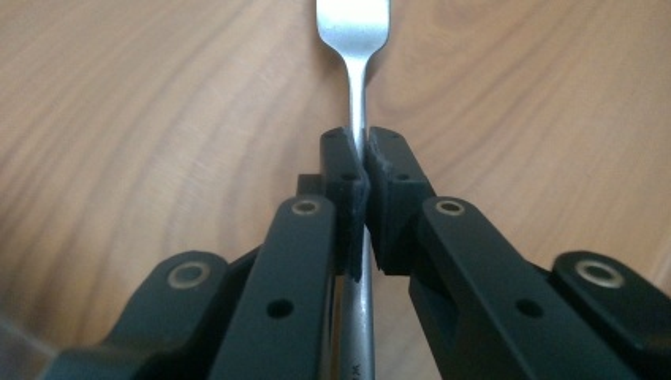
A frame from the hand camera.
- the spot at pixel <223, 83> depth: 11cm
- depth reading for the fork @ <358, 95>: 11cm
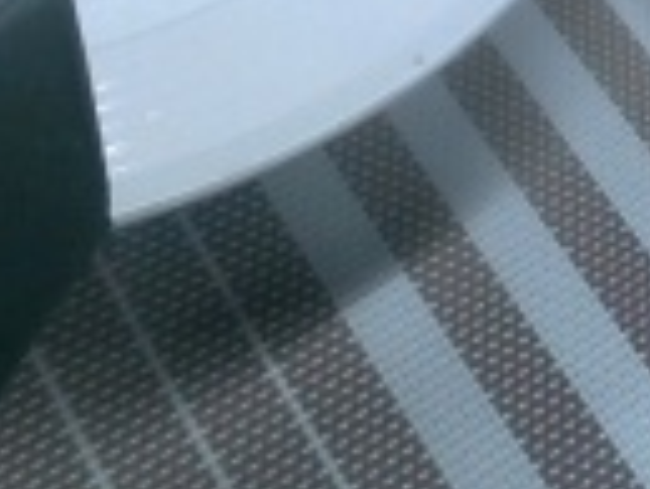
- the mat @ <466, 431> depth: 16cm
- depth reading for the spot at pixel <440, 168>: 17cm
